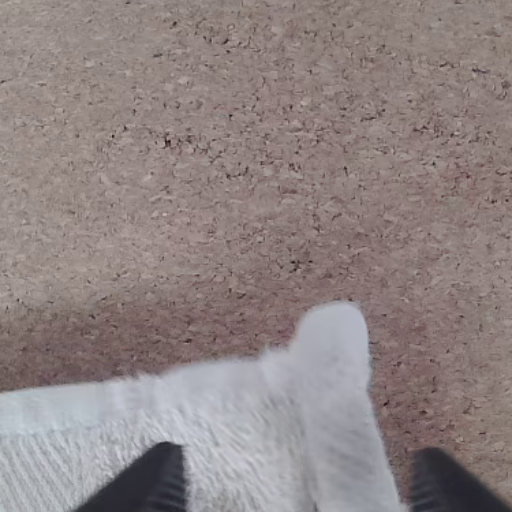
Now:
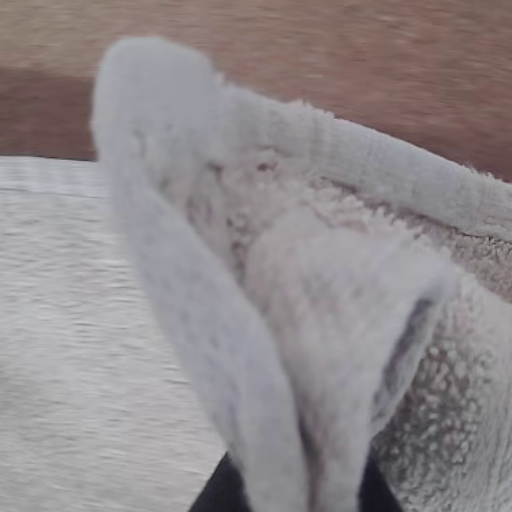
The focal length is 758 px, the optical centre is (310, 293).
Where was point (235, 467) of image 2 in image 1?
on the gripper
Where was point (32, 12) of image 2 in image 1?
out of view
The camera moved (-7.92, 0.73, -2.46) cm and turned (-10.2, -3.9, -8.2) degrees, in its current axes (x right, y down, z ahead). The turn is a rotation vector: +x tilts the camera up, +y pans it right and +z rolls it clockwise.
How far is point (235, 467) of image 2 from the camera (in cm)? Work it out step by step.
Match in image 1: it moves with the camera, so can't triangulate
Depth by eye ~ 8.7 cm
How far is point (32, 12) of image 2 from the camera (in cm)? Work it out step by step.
Match in image 1: out of view, so can't triangulate
Depth by eye ~ 17.2 cm
